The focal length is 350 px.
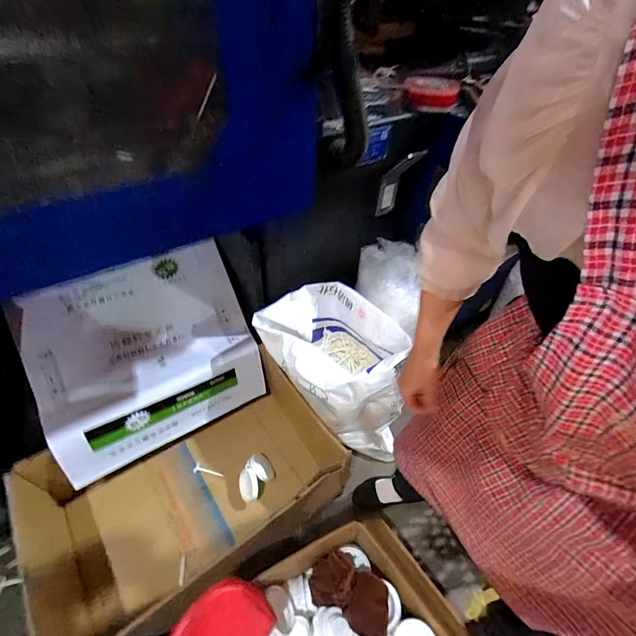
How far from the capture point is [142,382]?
98.5cm

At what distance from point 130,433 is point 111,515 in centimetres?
20.6

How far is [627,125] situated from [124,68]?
47.6 centimetres

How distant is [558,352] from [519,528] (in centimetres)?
38.8

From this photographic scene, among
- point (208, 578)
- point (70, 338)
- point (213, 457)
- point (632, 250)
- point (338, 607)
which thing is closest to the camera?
point (632, 250)

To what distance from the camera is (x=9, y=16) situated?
0.358 meters

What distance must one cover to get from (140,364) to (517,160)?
3.383 feet

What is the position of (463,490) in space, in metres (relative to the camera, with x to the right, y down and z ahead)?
(0.250, 0.297, 0.601)

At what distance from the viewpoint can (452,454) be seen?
0.626 metres

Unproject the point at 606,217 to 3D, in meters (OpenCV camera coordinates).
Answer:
(0.161, -0.056, 0.195)

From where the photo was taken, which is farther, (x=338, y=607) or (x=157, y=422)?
(x=157, y=422)

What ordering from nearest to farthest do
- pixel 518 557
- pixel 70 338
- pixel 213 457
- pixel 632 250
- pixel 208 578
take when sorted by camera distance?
1. pixel 632 250
2. pixel 518 557
3. pixel 208 578
4. pixel 70 338
5. pixel 213 457

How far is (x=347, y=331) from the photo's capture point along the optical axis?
1145 millimetres

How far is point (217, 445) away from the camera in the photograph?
3.702 ft

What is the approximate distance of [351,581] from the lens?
2.217 ft

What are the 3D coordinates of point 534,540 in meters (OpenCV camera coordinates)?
(0.309, 0.318, 0.499)

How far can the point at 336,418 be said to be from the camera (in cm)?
103.9

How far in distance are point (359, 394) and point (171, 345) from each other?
57.5cm

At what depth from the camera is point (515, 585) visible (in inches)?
21.62

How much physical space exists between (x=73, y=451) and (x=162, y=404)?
22.6 centimetres

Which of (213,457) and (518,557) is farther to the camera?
(213,457)

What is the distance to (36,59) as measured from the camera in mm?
411

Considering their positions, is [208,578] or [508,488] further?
[208,578]
